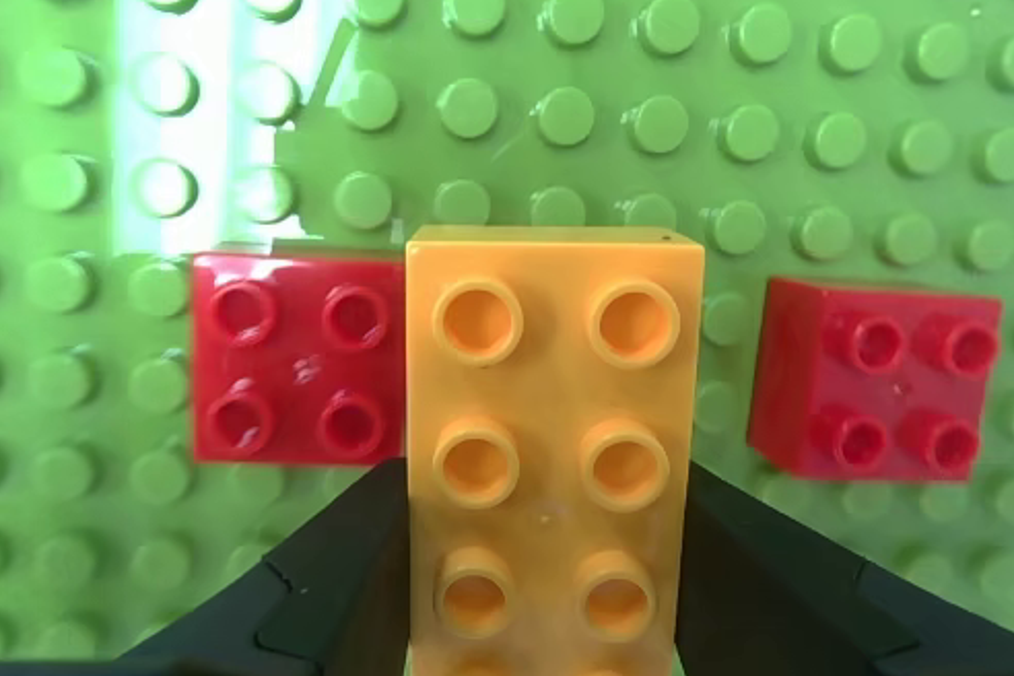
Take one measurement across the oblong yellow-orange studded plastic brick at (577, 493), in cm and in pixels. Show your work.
Actual size: about 3.1 cm
Edges: (412, 491), (684, 495)
Size in the image = sqrt((684 - 412)^2 + (495 - 491)^2) = 272 px
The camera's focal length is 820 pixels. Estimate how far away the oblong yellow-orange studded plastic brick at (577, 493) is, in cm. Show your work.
Distance from the camera = focal length * actual size / size in the image = 820 * 3.1 / 272 = 9.3 cm
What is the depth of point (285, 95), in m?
0.131
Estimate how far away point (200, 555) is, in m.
0.148
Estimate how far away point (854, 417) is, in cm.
13.2
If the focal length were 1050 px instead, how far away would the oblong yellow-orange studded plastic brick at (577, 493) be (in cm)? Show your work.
Distance from the camera = focal length * actual size / size in the image = 1050 * 3.1 / 272 = 12.0 cm
